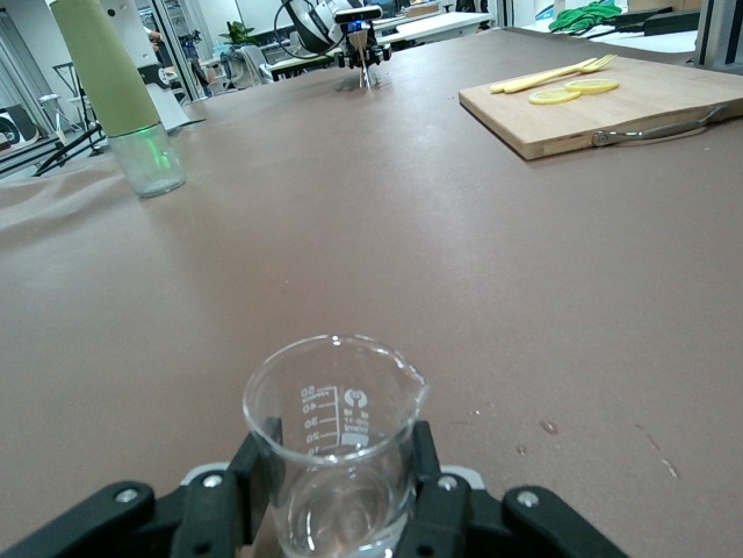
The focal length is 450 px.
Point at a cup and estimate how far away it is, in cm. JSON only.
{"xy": [331, 406], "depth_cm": 16.6}
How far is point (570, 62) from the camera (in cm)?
78.4
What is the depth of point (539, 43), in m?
1.065
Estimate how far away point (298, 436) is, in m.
0.161
